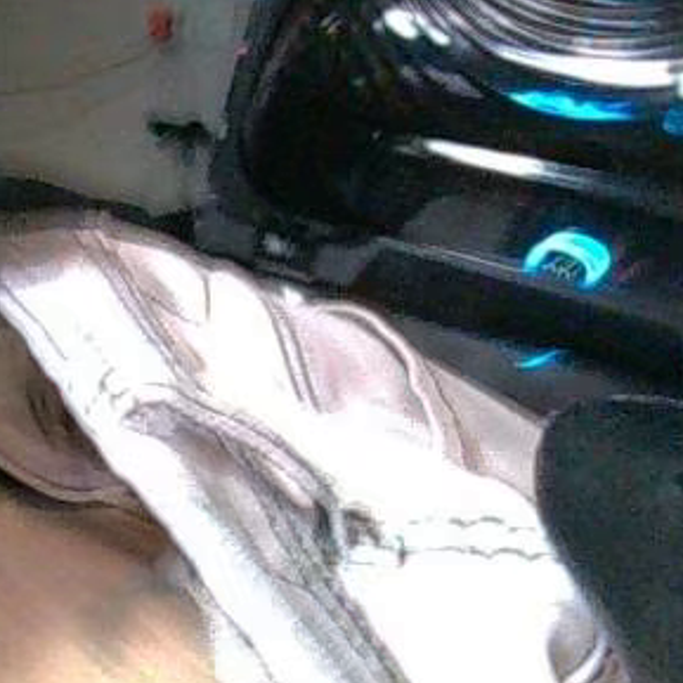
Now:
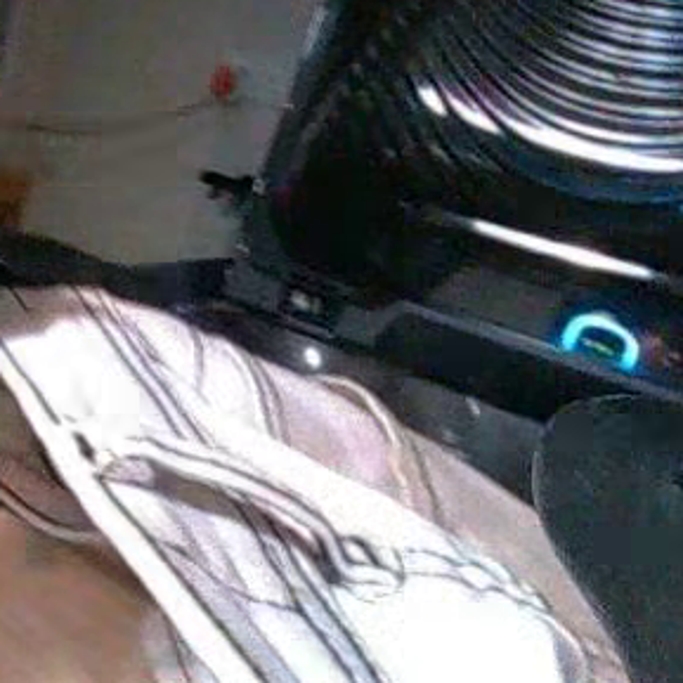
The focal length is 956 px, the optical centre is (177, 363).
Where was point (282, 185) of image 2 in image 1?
[247, 125]
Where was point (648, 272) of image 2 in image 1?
[632, 189]
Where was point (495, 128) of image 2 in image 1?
[469, 49]
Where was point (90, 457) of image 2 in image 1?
moved
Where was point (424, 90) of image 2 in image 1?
[391, 15]
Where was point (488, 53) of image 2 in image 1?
out of view
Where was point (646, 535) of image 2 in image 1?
on the gripper
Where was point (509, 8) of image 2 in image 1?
out of view
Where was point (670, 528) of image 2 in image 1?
on the gripper
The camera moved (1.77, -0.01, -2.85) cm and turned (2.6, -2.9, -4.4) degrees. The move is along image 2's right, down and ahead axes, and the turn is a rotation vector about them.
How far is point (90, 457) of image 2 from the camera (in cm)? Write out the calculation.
In image 1: it moved, so can't triangulate
Depth by eye ≈ 18.1 cm
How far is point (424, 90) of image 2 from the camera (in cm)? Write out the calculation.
In image 1: (391, 15)
Lens distortion: small
Corrected for the turn = (391, 15) rotated by (-2.6, 2.9, 4.4) degrees = (463, 78)
Disparity in x = 463 - 424 = 39 px
Pixels from centre = 463 - 177 = 286 px
Depth = (focal length · move right - pixels from centre · move ahead) / disparity = (956 · 1.77 - 286 · (-2.85)) / 39 = (1692.12 - (-815.1)) / 39 = 2507.22 / 39 = 64.3 cm
